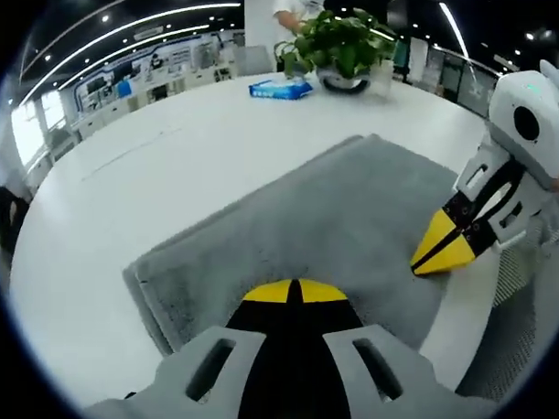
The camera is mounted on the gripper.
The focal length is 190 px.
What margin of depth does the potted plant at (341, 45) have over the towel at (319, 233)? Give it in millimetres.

220

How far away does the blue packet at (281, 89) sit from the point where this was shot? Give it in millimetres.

455

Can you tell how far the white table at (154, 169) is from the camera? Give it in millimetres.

250

